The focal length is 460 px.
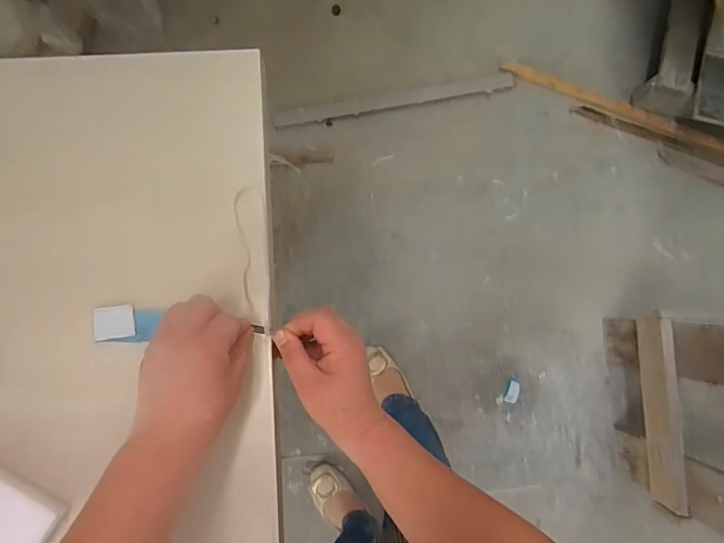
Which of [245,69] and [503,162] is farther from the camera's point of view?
[503,162]

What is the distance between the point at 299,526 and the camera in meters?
1.108

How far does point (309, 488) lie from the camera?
1.125 meters

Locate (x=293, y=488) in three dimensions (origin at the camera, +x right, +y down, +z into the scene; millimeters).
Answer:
(-169, 532, 1132)

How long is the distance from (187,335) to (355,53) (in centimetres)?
112.3

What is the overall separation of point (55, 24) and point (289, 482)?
1.216 m

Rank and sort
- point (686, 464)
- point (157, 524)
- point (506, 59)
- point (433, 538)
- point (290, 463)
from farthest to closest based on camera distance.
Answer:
1. point (506, 59)
2. point (290, 463)
3. point (686, 464)
4. point (433, 538)
5. point (157, 524)

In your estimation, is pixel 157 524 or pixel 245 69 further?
pixel 245 69

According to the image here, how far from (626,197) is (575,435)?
0.629 m

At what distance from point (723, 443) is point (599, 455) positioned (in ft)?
1.081

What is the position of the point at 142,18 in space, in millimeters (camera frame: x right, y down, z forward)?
(-561, -647, 1181)

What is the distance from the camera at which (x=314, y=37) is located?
1258 mm

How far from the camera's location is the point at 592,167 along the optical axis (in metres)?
1.212

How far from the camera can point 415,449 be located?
0.397 m

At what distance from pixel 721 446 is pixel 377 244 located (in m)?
1.041

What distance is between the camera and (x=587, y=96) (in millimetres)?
1214

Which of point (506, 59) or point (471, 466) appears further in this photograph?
point (506, 59)

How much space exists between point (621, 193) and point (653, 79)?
0.287 meters

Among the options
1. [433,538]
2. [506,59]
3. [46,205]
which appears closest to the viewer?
[433,538]

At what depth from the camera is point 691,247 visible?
124.9 cm

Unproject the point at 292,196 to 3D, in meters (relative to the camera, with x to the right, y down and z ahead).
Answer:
(-0.183, -0.198, 1.214)

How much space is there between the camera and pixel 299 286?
119.8 centimetres

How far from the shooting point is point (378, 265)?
3.916 ft
